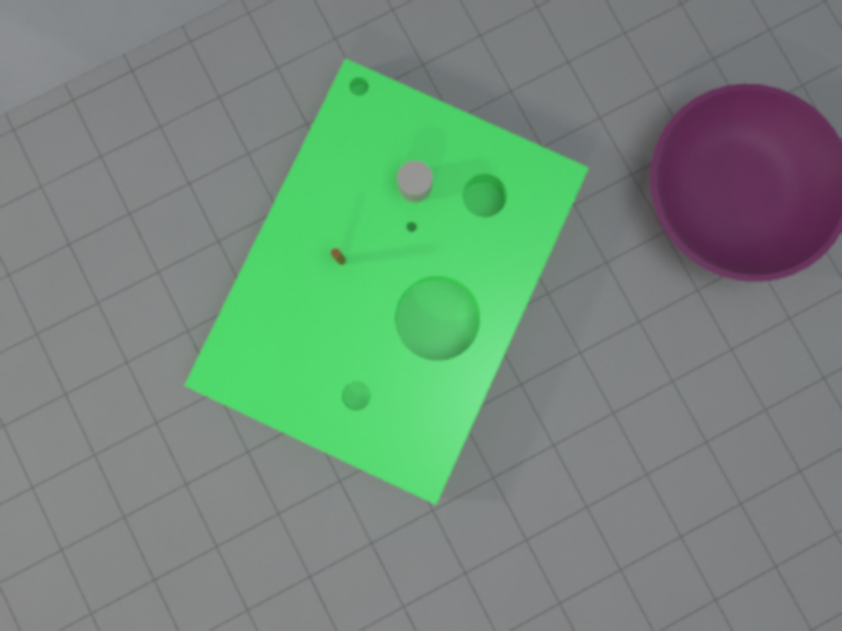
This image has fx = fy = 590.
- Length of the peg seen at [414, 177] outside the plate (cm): 1.2 centimeters
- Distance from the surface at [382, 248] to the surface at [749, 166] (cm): 17.6 centimeters
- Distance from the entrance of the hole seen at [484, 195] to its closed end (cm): 1.3 centimeters
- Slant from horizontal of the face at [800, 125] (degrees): 54 deg
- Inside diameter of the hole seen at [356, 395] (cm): 1.3 centimeters
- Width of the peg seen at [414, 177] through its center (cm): 1.5 centimeters
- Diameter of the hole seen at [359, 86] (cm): 0.9 centimeters
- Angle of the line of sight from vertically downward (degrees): 4 deg
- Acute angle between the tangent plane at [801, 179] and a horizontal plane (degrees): 36 deg
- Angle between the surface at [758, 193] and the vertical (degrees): 90 deg
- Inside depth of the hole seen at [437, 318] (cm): 1.4 centimeters
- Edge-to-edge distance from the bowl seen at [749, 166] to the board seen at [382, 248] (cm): 2.6 centimeters
